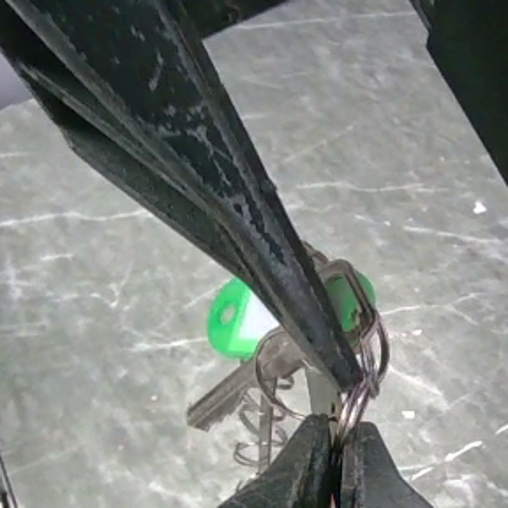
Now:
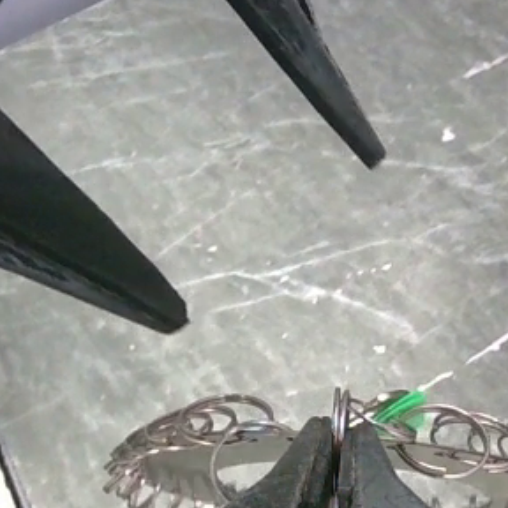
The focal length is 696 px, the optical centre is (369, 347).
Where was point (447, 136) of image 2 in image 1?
[478, 209]
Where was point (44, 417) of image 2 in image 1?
[57, 465]
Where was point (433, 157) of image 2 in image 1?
[464, 228]
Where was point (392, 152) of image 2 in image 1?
[424, 220]
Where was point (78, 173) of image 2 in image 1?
[108, 220]
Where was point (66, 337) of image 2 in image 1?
[85, 384]
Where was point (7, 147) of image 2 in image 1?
moved
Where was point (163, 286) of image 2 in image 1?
moved
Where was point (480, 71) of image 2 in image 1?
out of view
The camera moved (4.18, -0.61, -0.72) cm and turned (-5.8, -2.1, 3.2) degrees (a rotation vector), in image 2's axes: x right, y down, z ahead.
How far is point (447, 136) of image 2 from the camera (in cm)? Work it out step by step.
Same point in image 1: (478, 209)
Lens distortion: small
Corrected for the turn = (478, 209) rotated by (5.8, 2.1, -3.2) degrees = (497, 126)
Shift in x = 497 - 447 = 50 px
Pixels from centre = 497 - 369 = 128 px
Depth = (focal length * move right - pixels from centre * move ahead) / shift = (696 * 4.18 - 128 * (-0.72)) / 50 = (2909.28 - (-92.16)) / 50 = 3001.44 / 50 = 60.0 cm
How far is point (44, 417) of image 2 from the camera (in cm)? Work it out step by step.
Same point in image 1: (57, 465)
Lens distortion: small
Corrected for the turn = (57, 465) rotated by (5.8, 2.1, -3.2) degrees = (96, 408)
Shift in x = 96 - 44 = 52 px
Pixels from centre = 96 - 369 = -273 px
Depth = (focal length * move right - pixels from centre * move ahead) / shift = (696 * 4.18 - (-273) * (-0.72)) / 52 = (2909.28 - 196.56) / 52 = 2712.72 / 52 = 52.2 cm
